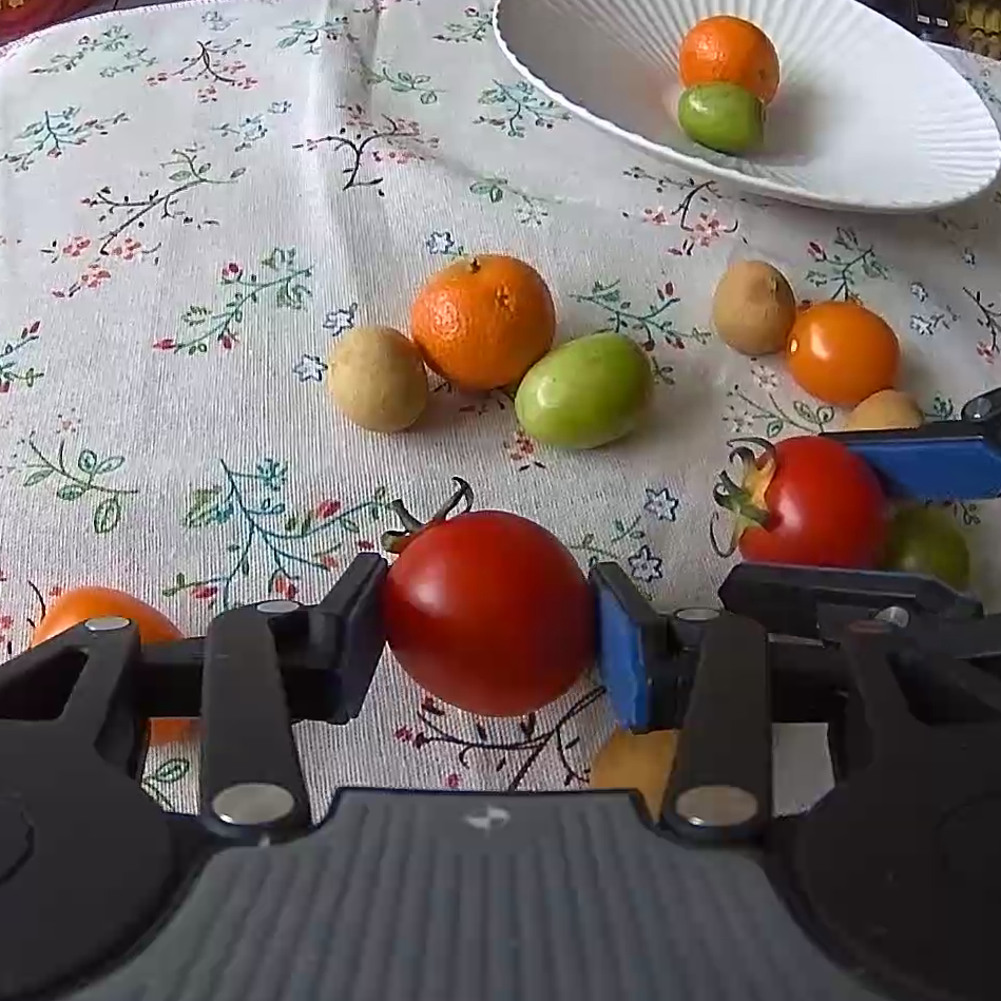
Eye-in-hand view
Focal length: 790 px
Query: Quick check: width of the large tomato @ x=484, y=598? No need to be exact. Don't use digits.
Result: thirty-six millimetres
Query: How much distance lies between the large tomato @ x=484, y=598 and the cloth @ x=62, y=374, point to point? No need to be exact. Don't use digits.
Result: one hundred forty-nine millimetres
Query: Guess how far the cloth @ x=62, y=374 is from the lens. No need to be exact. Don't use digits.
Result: two hundred four millimetres
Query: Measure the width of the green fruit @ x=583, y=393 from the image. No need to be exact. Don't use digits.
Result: thirty-six millimetres
